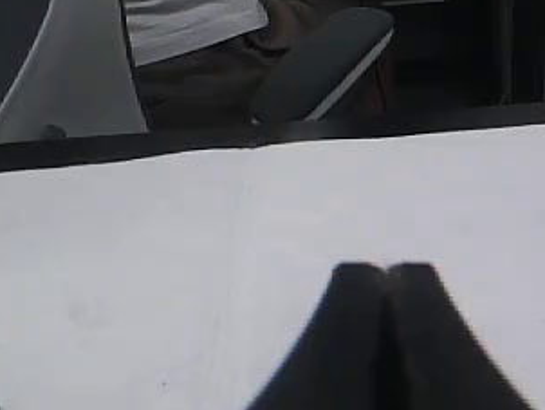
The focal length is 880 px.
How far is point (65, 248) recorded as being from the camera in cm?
46.6

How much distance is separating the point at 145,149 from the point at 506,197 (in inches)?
9.13

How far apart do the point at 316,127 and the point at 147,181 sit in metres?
0.142

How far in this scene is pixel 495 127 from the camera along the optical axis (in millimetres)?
640

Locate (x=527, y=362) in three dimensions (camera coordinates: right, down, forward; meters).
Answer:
(0.126, 0.078, 0.438)

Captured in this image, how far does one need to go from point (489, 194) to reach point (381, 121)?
0.350 ft

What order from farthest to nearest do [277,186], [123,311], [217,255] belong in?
[277,186] → [217,255] → [123,311]

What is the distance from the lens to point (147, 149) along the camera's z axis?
0.560 metres

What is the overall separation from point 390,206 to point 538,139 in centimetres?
13.5

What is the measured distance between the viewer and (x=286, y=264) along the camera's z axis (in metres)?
0.479

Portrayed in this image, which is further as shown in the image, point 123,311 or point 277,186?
point 277,186

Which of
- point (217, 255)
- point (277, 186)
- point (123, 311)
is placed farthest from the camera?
point (277, 186)

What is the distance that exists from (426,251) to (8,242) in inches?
8.73

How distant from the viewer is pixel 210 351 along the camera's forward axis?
16.43 inches

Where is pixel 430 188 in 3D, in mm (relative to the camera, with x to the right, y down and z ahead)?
(102, -10, 571)

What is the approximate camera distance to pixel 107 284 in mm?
447

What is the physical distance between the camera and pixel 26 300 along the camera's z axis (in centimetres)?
43.0

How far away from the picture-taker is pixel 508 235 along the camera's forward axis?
1.750ft

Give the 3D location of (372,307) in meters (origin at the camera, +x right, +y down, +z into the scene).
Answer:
(0.011, 0.012, 0.102)

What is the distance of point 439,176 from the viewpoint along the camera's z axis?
23.18 inches

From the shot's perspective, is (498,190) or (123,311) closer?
(123,311)

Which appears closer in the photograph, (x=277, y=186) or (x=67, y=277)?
(x=67, y=277)
